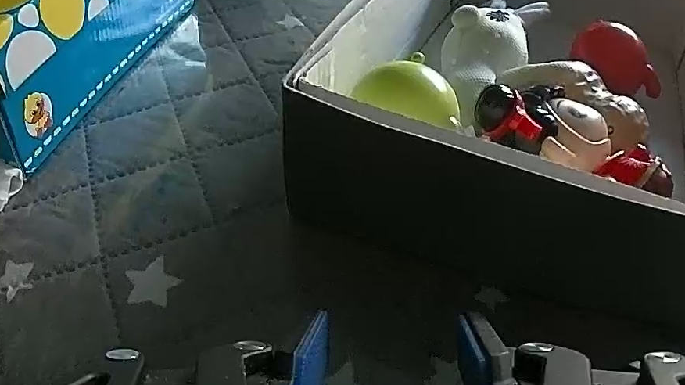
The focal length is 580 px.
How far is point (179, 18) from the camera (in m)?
0.396
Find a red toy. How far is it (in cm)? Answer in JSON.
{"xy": [614, 51], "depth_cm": 31.3}
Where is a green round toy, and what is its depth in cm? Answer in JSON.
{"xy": [407, 95], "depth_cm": 23.2}
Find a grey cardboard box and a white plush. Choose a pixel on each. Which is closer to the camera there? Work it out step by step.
Grey cardboard box: pixel (493, 227), depth ≈ 20.8 cm
White plush: pixel (485, 47), depth ≈ 29.5 cm
Comparison: 20.8 < 29.5
Closer: grey cardboard box
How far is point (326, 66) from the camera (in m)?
0.232
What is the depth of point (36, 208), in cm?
24.4
